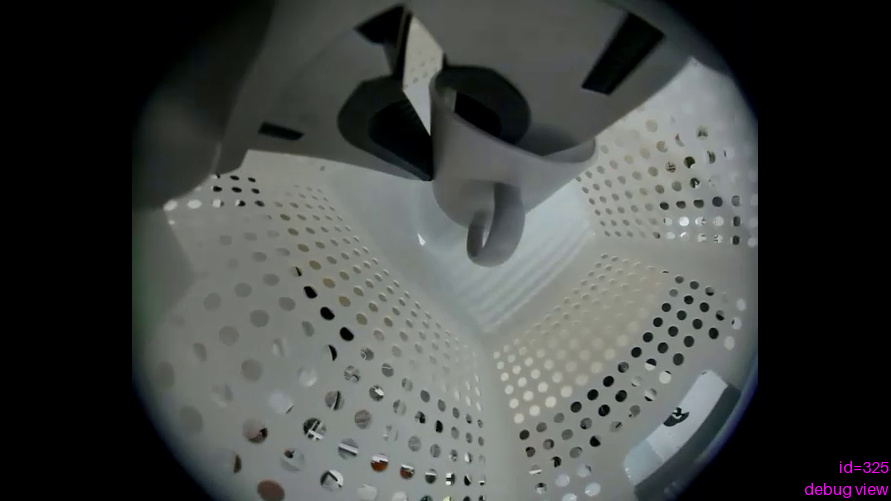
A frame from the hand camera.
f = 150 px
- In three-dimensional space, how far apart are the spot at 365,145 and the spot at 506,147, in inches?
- It's about 2.9 in.
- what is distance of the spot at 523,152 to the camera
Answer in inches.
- That's 2.5 in.
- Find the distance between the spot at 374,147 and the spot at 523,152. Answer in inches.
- I'd say 3.1 in.
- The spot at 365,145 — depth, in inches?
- About 2.5 in.
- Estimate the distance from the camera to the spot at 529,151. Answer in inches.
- About 2.7 in from the camera.
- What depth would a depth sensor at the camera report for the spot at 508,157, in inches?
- About 2.7 in.
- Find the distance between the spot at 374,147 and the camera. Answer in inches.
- Somewhere near 2.5 in.
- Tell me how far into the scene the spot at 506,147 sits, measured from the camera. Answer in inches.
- Around 2.6 in.
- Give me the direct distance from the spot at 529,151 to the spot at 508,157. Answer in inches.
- About 0.6 in.
